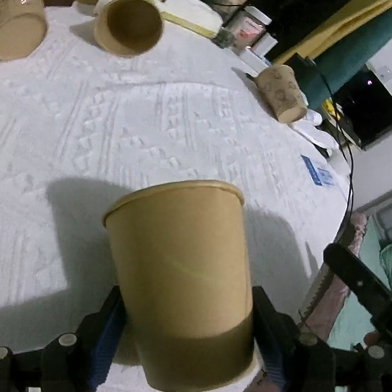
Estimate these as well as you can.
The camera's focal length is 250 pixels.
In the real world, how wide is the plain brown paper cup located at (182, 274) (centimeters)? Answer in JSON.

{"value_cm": 5.4}

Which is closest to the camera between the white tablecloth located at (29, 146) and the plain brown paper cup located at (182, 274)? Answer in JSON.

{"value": "plain brown paper cup"}

